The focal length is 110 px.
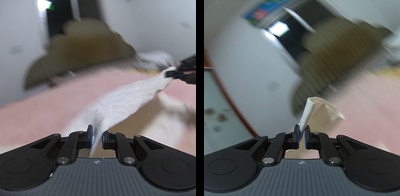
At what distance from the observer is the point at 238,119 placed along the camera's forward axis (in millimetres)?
1634

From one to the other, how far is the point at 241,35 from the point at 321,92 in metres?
1.599

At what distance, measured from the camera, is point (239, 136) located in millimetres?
1441

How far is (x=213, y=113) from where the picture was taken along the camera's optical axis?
123.2 cm

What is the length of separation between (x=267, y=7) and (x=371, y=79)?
6.230ft

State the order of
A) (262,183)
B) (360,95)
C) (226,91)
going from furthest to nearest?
(226,91) → (360,95) → (262,183)

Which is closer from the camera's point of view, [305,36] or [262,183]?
[262,183]

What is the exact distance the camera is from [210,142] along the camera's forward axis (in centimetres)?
92.5

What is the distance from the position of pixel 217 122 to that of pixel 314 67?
1.528m

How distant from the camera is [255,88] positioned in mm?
1620

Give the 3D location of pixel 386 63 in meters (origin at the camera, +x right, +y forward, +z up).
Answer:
(0.590, 0.605, 0.251)

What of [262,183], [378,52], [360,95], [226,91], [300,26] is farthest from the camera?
[226,91]

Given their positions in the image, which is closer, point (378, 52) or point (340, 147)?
point (340, 147)

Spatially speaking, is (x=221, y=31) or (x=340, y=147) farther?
(x=221, y=31)

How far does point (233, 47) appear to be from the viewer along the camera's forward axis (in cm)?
154.0

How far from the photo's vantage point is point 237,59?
157.0cm

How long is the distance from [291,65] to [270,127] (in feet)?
3.240

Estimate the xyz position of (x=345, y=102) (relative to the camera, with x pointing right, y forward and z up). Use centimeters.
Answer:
(23.5, 58.3, -2.4)

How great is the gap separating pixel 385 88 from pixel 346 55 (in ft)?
3.719

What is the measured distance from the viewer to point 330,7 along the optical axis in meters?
1.268

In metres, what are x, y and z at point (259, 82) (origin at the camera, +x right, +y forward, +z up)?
(-0.635, 1.600, 0.238)

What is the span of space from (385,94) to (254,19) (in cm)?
202.6

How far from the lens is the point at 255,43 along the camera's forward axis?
1510 mm
